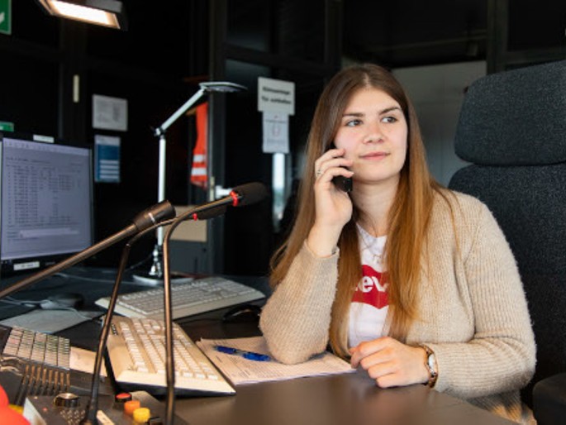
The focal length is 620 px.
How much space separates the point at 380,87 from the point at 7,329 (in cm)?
92

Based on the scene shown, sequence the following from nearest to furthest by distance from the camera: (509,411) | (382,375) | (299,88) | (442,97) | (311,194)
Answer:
1. (382,375)
2. (509,411)
3. (311,194)
4. (299,88)
5. (442,97)

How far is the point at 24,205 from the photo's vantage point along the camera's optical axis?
1634 millimetres

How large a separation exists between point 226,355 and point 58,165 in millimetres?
917

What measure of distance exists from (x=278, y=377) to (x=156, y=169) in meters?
3.67

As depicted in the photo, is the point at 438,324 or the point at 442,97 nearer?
the point at 438,324

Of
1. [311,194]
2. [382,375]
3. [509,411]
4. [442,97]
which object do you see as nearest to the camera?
[382,375]

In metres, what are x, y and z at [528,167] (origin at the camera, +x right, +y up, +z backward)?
(0.55, 0.10, -1.39)

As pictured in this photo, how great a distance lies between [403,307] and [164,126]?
1287 millimetres

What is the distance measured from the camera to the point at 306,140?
5.09 ft

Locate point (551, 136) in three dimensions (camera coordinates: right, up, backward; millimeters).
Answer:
(566, 161, -1300)

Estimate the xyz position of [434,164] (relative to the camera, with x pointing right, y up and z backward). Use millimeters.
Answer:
(1536, 483, -6292)

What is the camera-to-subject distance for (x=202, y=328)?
142 centimetres

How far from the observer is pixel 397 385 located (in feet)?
3.14

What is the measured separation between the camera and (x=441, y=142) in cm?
630

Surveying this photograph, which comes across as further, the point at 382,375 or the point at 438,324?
the point at 438,324

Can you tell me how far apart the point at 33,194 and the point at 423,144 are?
40.2 inches

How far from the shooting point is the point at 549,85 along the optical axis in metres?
1.29

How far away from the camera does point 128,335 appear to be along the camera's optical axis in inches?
43.0

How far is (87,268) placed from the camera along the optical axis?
2449 millimetres

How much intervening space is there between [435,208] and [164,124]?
120cm

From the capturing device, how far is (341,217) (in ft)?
4.25

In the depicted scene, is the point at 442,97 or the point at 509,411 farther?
the point at 442,97
